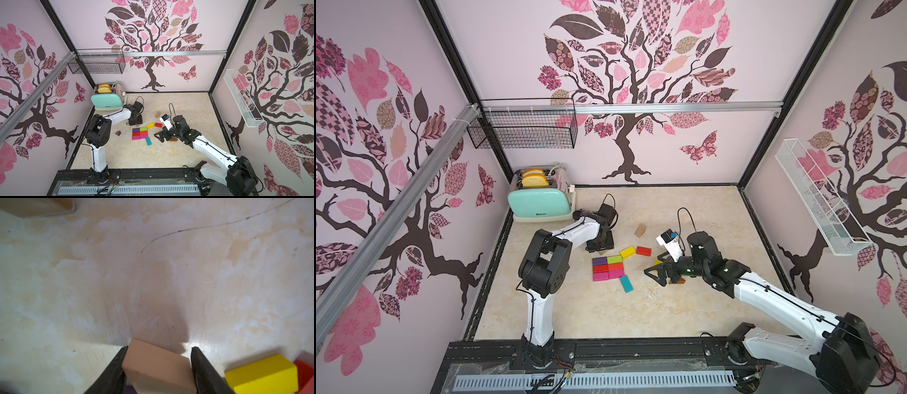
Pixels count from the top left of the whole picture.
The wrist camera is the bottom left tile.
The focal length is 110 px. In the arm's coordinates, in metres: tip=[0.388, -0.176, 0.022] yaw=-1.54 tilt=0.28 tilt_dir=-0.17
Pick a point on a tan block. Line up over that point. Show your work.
Tan block: at (158, 367)
Where the gripper would land: (158, 354)
Gap right in the image: about -0.001 m
Gap up in the image: about 0.005 m (measured in the arm's xy plane; from this camera angle, the point appears below the landing spot)
Image right, in the arm's axes = (cos(yaw), sin(yaw)) = (cos(-1.54), sin(-1.54)) = (0.031, -1.000)
Image up, in the arm's axes = (-sin(yaw), cos(yaw)) = (1.000, 0.031)
Move = gap right * image right + gap up * image up = -0.001 * (0.031, -1.000) + 0.005 * (1.000, 0.031) = (0.005, 0.001) m
Target = tip + move = (0.388, -0.176) + (0.005, 0.001) = (0.393, -0.175) m
Length of the move = sqrt(0.005^2 + 0.001^2) = 0.005 m
Lined up to begin with (within 0.02 m)? 0.005 < 0.02, so yes
